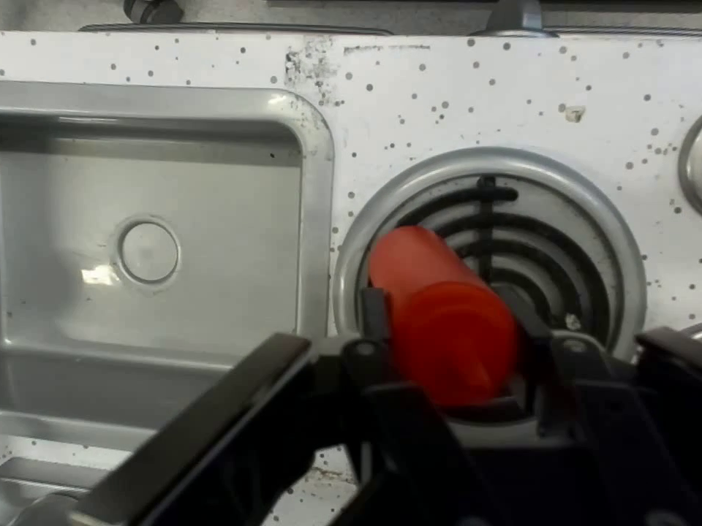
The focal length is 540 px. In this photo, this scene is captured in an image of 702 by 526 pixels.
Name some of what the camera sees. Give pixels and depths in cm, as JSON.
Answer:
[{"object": "bottle", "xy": [418, 264], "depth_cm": 16.4}]

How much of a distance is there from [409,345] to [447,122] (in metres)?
0.129

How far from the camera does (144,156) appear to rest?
31.7 cm

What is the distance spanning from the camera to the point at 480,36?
0.230 m

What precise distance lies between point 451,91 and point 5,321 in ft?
1.035

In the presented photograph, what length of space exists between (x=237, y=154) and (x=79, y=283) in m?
0.134

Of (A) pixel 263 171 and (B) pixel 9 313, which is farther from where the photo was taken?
(B) pixel 9 313

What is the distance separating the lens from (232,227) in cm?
31.7

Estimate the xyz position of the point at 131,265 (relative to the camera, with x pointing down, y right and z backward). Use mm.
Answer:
(2, -135, -332)

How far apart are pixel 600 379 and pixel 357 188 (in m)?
0.157

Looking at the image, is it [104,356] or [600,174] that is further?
[104,356]

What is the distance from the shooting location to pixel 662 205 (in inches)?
8.89

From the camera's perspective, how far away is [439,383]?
14.0 cm

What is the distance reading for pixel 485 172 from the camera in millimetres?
228

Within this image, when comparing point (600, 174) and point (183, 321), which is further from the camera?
point (183, 321)

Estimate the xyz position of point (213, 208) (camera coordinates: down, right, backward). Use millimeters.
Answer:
(-32, -81, -316)

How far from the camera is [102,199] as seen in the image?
328mm

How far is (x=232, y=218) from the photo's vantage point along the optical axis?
31.6cm
